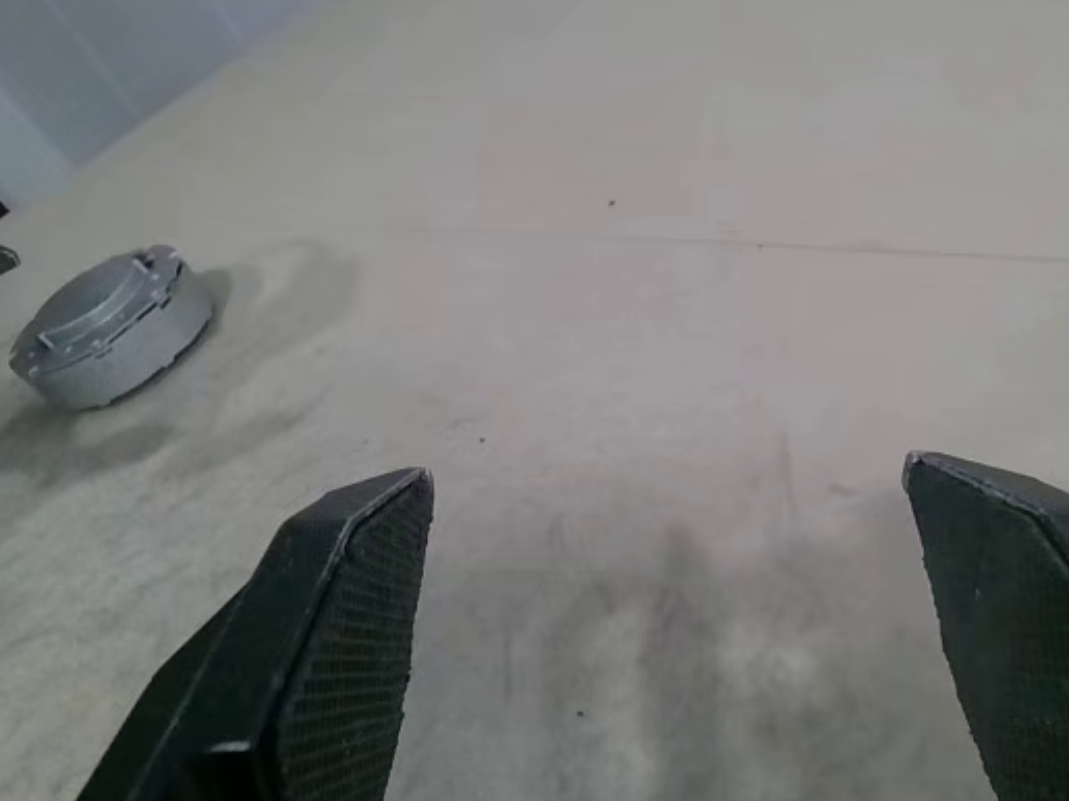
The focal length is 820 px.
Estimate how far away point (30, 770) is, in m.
0.21
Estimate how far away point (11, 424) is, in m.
0.35
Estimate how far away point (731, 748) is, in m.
0.15
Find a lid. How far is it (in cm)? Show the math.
Position in the image: (113, 326)
Edges: (43, 395), (185, 262)
Span in the image = √((185 - 43)² + (395 - 262)²) = 195 px
True span ≈ 7.8 cm
Depth = focal length × true span / span in the image = 820 × 7.8 / 195 = 32.8 cm
